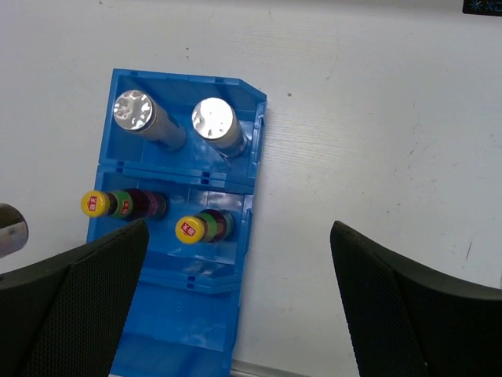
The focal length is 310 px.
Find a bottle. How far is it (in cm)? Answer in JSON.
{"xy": [131, 203], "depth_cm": 43.8}
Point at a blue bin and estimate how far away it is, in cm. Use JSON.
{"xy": [180, 329], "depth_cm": 54.9}
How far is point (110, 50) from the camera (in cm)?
60.1
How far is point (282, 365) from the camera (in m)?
0.53
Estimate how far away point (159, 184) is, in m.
0.57
